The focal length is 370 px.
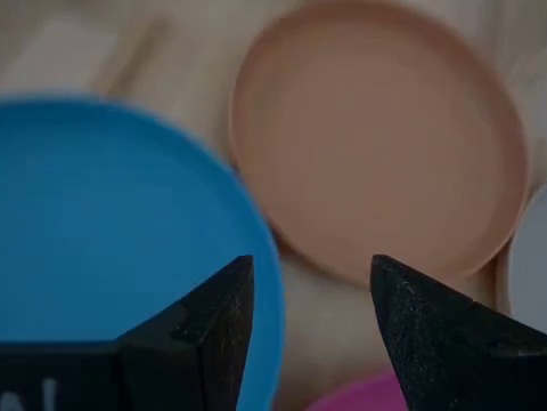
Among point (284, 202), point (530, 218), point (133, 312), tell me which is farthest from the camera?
point (530, 218)

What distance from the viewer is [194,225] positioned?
18.4 centimetres

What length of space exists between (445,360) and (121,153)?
167 mm

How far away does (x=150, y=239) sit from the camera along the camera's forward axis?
0.182 m

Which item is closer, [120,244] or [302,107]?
[120,244]

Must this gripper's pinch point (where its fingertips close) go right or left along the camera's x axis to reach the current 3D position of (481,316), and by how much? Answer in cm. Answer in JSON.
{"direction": "right", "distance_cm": 2.5}

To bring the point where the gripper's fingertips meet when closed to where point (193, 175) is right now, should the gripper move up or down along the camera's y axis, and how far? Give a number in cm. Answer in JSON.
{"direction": "up", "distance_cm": 3.5}

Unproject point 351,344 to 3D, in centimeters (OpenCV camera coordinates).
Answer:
(4.1, 7.2, 19.0)

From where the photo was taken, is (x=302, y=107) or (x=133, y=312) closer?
(x=133, y=312)

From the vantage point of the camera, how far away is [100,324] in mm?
170

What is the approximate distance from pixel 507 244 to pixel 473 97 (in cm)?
10.5

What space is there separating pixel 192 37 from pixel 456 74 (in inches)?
7.06

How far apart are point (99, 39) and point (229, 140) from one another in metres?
0.096

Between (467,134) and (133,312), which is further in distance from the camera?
(467,134)

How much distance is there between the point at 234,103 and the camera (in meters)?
0.204

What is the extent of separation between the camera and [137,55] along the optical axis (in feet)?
0.689

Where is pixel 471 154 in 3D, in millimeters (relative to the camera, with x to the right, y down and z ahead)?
(130, -33, 238)

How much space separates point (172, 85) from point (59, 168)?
0.074 meters

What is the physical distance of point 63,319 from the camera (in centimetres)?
16.7

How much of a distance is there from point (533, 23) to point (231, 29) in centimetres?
24.1

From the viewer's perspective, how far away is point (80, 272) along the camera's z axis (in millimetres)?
173

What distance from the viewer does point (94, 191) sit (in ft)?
0.592

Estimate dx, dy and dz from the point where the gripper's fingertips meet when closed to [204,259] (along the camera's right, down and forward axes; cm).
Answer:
(-4.7, 0.7, 7.5)

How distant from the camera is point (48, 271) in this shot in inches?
6.73

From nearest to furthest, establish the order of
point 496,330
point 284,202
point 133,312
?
point 496,330 → point 133,312 → point 284,202

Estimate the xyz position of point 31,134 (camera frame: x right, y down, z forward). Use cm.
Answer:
(-11.3, -3.3, 17.5)

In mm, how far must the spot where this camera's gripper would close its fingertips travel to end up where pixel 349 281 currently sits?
95
